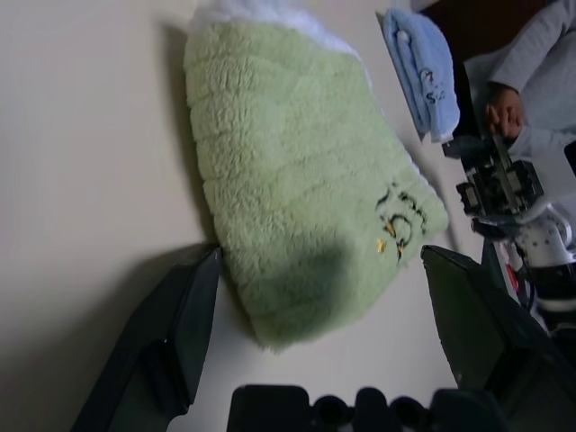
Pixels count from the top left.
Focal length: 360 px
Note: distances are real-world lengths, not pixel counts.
> Next, the distance between the point at x=464, y=188 and the point at x=112, y=389.
406 mm.
> How far away from the viewer does the point at x=112, y=389 sit?
64 mm.
> which is nearer, the point at x=532, y=346 or the point at x=242, y=253
The point at x=532, y=346.
> From the camera's point of view, which is nearer: the point at x=544, y=387 or the point at x=464, y=188?
The point at x=544, y=387.
